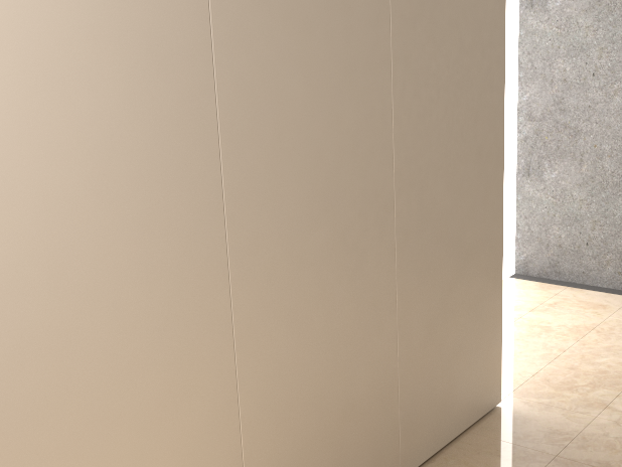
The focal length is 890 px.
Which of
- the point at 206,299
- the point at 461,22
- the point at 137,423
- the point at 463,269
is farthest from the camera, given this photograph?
the point at 463,269

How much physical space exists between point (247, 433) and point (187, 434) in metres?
0.24

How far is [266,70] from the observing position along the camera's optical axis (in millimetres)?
2403

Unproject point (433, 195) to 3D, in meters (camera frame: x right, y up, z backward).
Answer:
(0.43, 0.13, -3.16)

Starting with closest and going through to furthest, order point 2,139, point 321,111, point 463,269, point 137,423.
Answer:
point 2,139 → point 137,423 → point 321,111 → point 463,269

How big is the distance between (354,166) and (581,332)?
7.71 ft

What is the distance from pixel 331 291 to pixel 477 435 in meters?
1.19

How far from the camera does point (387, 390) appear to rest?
3.08 m

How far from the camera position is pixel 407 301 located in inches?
122

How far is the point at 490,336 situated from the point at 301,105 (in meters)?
1.58

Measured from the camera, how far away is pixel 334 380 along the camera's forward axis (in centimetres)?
282

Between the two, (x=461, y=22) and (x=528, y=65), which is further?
(x=528, y=65)

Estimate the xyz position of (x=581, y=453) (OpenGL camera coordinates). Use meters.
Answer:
(1.03, -0.84, -3.38)

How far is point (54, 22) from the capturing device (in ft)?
6.15

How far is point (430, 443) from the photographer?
3.37 m

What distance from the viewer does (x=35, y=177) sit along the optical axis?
1880mm

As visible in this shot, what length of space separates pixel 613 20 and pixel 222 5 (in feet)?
11.0

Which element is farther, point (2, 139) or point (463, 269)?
point (463, 269)

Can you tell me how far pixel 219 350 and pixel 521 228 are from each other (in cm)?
358

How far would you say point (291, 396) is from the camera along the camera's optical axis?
2.65 meters

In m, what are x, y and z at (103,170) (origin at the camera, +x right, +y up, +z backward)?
(-0.47, 0.14, -2.02)

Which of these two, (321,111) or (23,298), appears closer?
(23,298)

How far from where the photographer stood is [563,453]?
133 inches
